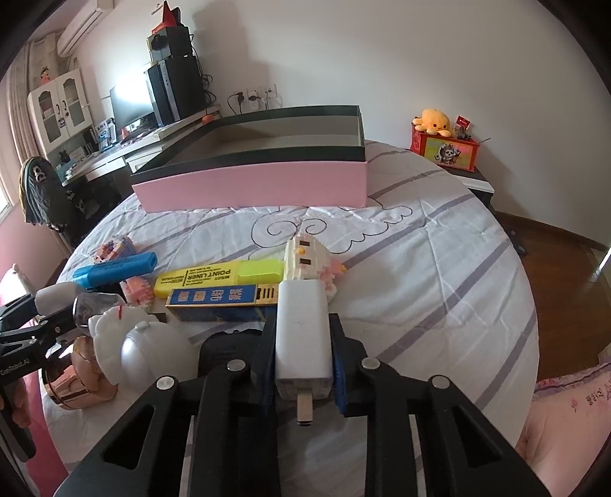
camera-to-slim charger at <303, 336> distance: 0.092 m
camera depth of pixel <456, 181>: 0.228 m
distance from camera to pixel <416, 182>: 0.226 m
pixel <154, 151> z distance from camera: 0.824 m
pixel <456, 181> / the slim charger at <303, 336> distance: 0.264 m
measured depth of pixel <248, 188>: 0.213 m
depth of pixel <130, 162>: 0.880 m
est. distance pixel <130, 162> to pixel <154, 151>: 0.205 m
